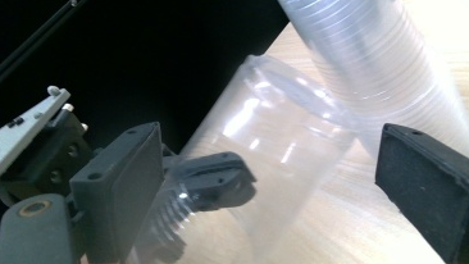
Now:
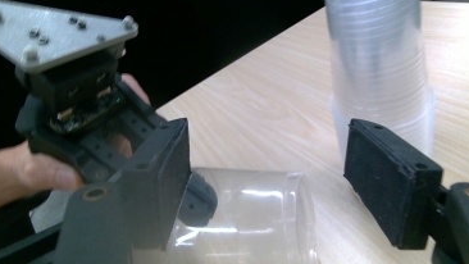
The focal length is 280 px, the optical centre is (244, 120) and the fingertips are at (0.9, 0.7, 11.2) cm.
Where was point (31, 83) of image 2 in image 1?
[13, 194]
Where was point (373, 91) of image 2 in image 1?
[370, 75]
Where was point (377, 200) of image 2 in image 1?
[422, 212]
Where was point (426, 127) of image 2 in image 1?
[447, 91]
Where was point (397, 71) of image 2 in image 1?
[387, 43]
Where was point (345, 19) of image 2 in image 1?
[307, 13]
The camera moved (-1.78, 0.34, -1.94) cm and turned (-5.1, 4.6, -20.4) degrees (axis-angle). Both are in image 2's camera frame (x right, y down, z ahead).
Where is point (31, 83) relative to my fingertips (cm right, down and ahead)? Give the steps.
In image 1: (13, 194)
Lens distortion: small
Corrected for the turn = (13, 194) rotated by (5.1, -4.6, 20.4) degrees = (-34, 79)
Shift in x = -34 − 31 = -65 px
Pixels from centre = -34 − 244 = -278 px
Depth = (focal length × move right − pixels from centre × move ahead) / shift = (280 × (-1.78) − (-278) × (-1.94)) / (-65) = (-498.4 − 539.32) / (-65) = -1037.72 / (-65) = 16.0 cm
Right of the camera = (x − centre x) × depth / focal length = (31 − 244) × 16.0 / 280 = -12.2 cm
Down from the camera = (y − centre y) × depth / focal length = (83 − 120) × 16.0 / 280 = -2.1 cm
Offset = (right, down, depth) − fingertips = (-12.2, -2.1, 16.0) − (0.9, 0.7, 11.2) = (-13.1, -2.8, 4.8) cm
Would the fingertips close on that exact spot? no
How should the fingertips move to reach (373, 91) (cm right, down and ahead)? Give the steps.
In image 1: (370, 75)
Lens distortion: small
Corrected for the turn = (370, 75) rotated by (5.1, -4.6, 20.4) degrees = (357, 94)
Shift in x = 357 − 373 = -16 px
Pixels from centre = 357 − 244 = 113 px
Depth = (focal length × move right − pixels from centre × move ahead) / shift = (280 × (-1.78) − 113 × (-1.94)) / (-16) = (-498.4 − (-219.22)) / (-16) = -279.18 / (-16) = 17.4 cm
Right of the camera = (x − centre x) × depth / focal length = (373 − 244) × 17.4 / 280 = 8.0 cm
Down from the camera = (y − centre y) × depth / focal length = (91 − 120) × 17.4 / 280 = -1.8 cm
Offset = (right, down, depth) − fingertips = (8.0, -1.8, 17.4) − (0.9, 0.7, 11.2) = (7.1, -2.5, 6.2) cm
Would the fingertips close on that exact spot? no
